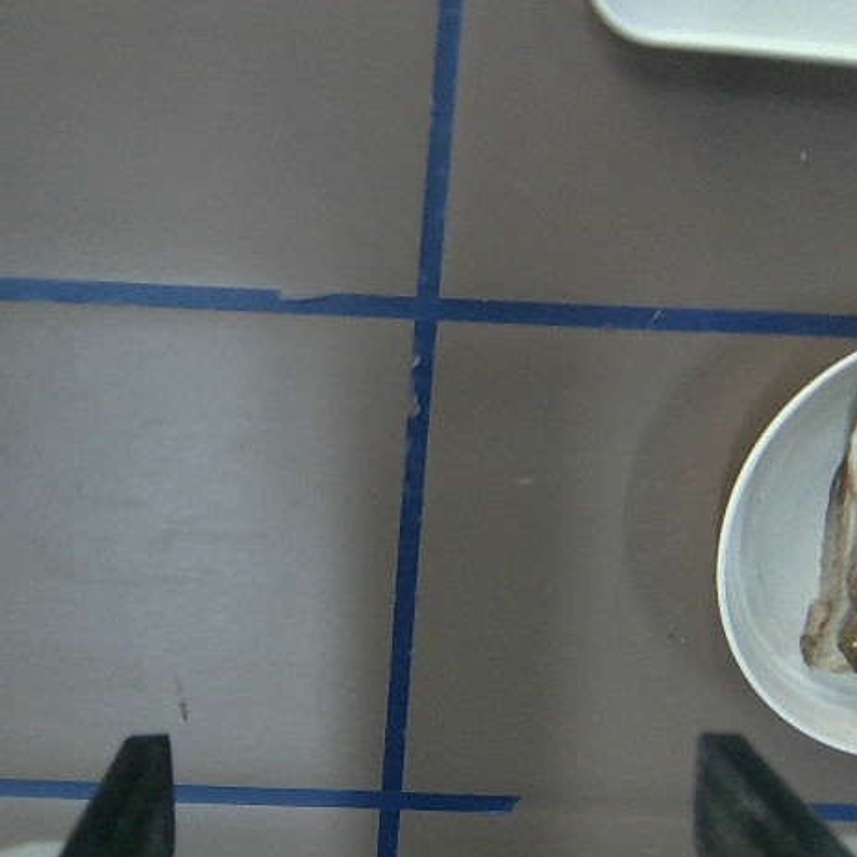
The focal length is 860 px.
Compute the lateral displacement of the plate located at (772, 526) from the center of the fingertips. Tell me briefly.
6.9 inches to the right or so.
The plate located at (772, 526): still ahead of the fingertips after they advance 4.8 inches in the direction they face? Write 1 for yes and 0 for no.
1
